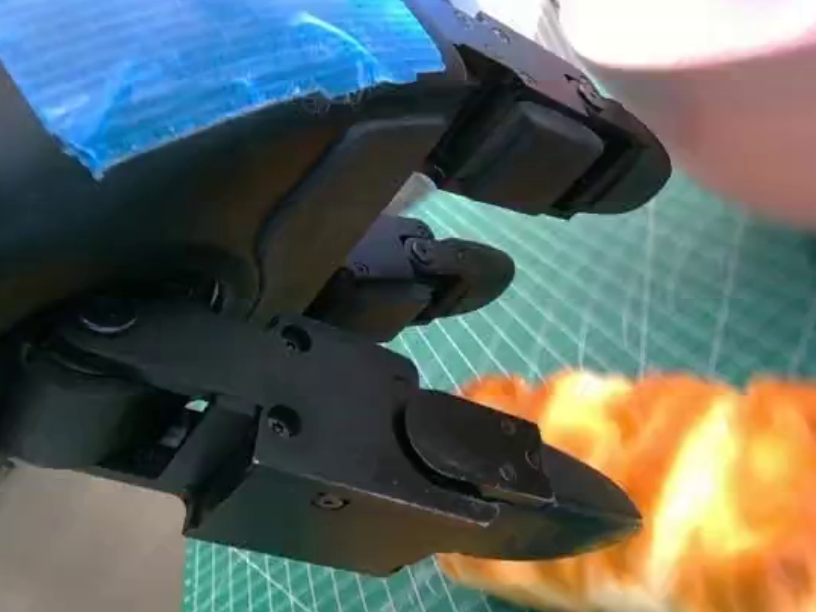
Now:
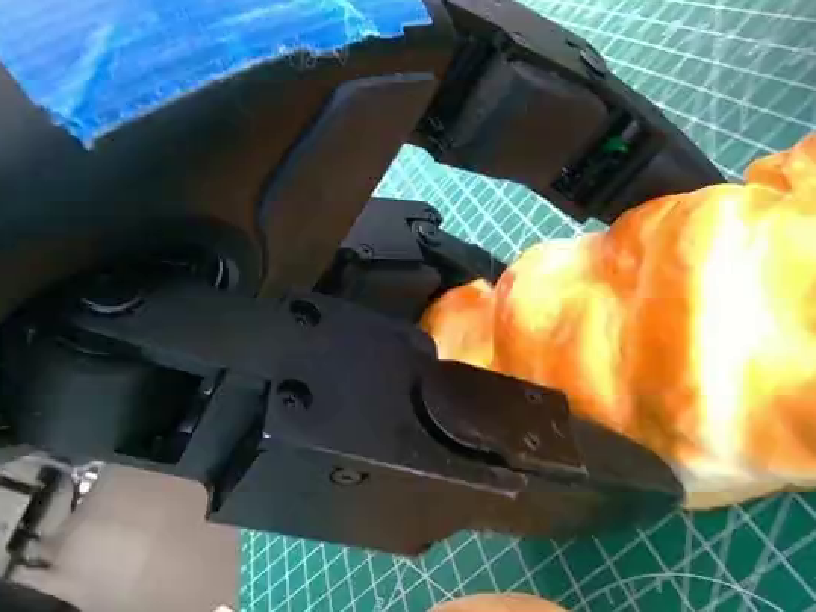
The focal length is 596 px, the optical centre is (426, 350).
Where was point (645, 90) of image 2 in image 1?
[594, 266]
